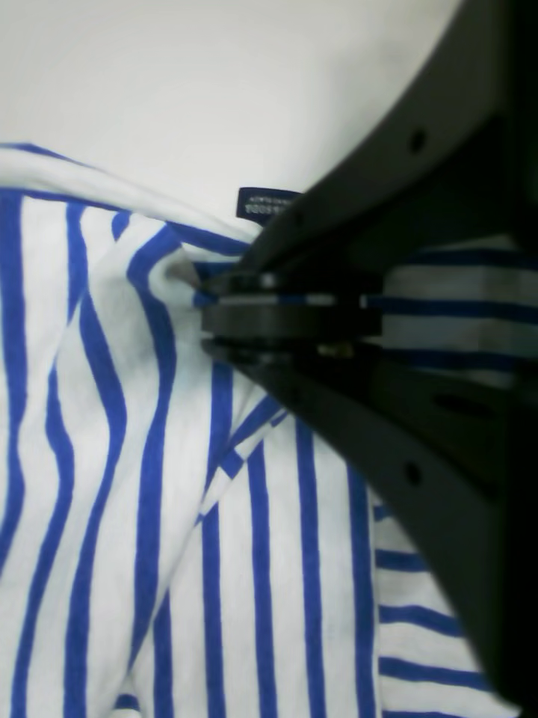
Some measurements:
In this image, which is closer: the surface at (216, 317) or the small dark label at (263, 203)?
The surface at (216, 317)
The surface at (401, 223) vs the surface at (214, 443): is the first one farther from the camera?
No
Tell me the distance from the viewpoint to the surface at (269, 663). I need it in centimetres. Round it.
16 cm
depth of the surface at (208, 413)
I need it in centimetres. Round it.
15 cm
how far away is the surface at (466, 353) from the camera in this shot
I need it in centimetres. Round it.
16 cm
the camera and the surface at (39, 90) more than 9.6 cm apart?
Yes
